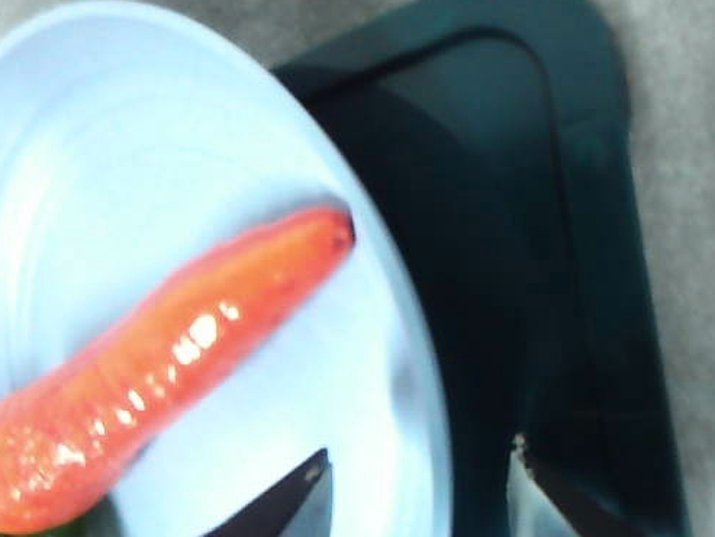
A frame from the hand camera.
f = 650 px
left or right from the fingertips to the carrot: left
the plate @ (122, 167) forward offset from the jaw tips along the gripper's axis (cm): 6.9
the plate up/down from approach axis (gripper frame) (cm): up 5.2
fingertips to the carrot along approach axis (cm): 3.2
Image-frame vertical shift to point the gripper at the carrot: up
